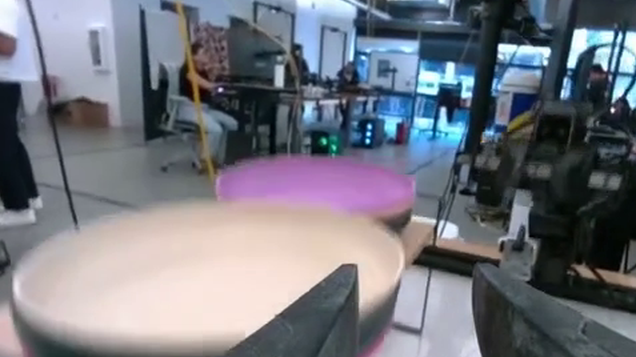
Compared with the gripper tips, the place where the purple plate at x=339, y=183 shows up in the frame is higher.
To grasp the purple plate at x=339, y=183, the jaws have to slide left.
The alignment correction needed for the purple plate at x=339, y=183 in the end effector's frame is 2.1 inches to the left and 2.9 inches down.
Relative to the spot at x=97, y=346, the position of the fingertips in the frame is higher.
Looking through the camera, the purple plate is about 18.8 inches away.
